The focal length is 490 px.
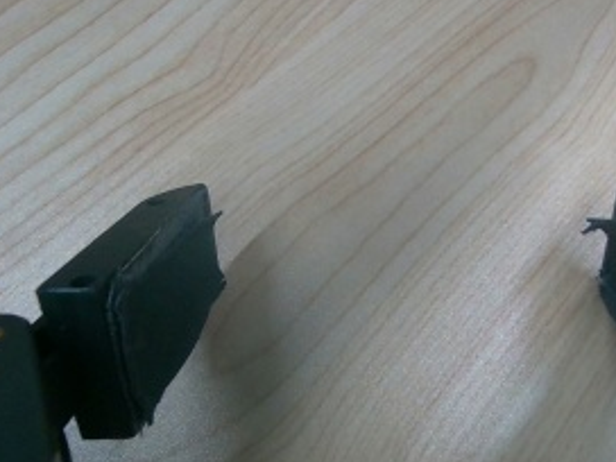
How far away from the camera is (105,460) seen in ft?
0.309

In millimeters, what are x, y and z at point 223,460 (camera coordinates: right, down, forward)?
(-15, 41, 91)

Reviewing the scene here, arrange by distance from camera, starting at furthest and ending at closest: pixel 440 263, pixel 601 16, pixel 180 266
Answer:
pixel 601 16 > pixel 440 263 > pixel 180 266

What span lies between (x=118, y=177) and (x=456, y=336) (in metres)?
0.082

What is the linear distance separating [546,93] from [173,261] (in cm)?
9.5

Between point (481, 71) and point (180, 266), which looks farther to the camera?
point (481, 71)

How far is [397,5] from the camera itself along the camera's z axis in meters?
0.130

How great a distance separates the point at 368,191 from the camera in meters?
0.109

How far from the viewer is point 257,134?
0.118m

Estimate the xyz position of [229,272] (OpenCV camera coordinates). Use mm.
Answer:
(-16, 9, 105)

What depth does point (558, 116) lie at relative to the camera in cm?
11.1

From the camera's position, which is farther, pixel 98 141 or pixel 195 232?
pixel 98 141

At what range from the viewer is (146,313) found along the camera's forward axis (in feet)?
0.226

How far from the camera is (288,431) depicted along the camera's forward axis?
0.092 meters

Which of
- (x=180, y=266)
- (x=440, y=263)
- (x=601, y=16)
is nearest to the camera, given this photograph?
(x=180, y=266)

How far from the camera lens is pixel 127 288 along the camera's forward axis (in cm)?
6.5

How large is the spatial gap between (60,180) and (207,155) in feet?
0.110

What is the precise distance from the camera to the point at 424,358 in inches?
3.67

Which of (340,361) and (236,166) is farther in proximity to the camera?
(236,166)

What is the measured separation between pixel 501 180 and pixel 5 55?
0.424 feet

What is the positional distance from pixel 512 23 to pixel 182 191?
3.80 inches

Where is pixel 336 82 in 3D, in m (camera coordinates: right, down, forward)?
(0.007, -0.037, 0.122)
